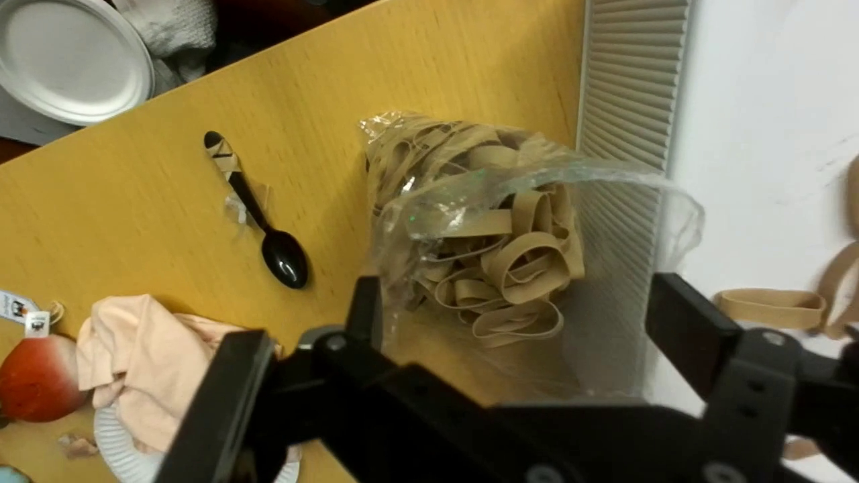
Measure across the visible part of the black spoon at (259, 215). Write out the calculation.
Real size: about 15.7 cm
Edge pixels: (209, 131), (302, 287)
Size in pixels = sqrt((302 - 209)^2 + (287 - 131)^2) = 182 px
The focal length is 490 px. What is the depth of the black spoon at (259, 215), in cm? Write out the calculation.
Depth = focal length * real size / size in pixels = 490 * 15.7 / 182 = 42.3 cm
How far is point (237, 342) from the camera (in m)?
0.11
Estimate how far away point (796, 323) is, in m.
0.28
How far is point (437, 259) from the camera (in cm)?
28.5
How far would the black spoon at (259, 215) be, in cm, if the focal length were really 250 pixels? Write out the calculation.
Depth = focal length * real size / size in pixels = 250 * 15.7 / 182 = 21.6 cm
